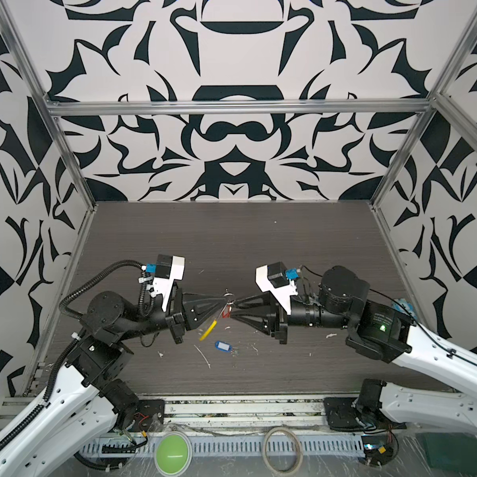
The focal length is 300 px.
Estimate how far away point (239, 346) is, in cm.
86.9
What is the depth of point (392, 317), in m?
0.48
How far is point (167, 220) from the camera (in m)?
1.21
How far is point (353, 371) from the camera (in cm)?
82.7
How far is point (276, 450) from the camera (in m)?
0.71
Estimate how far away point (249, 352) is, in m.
0.86
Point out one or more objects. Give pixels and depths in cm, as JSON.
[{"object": "white slotted cable duct", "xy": [307, 444], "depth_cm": 72.1}, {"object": "aluminium front rail", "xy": [209, 414], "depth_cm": 76.2}, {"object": "tape roll ring", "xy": [300, 452], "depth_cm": 68.8}, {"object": "green round button", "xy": [173, 454], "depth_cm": 68.9}]
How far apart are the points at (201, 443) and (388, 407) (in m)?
0.43
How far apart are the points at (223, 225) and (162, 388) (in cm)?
61.6
